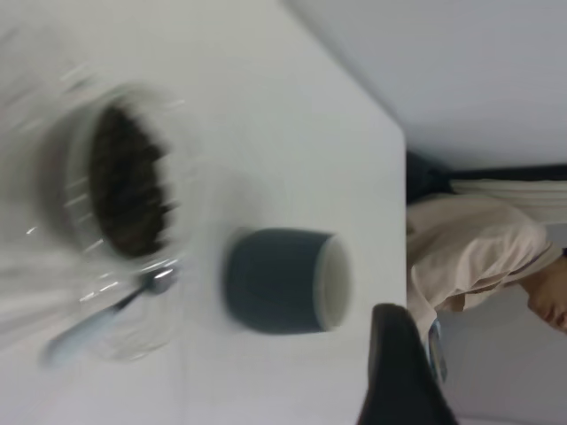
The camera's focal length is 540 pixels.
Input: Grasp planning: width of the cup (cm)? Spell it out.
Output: Eleven centimetres.
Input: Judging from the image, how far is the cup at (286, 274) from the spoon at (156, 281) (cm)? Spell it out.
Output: Ten centimetres.
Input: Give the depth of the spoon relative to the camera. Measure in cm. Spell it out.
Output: Thirty-eight centimetres.
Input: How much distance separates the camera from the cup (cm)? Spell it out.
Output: Forty-three centimetres.
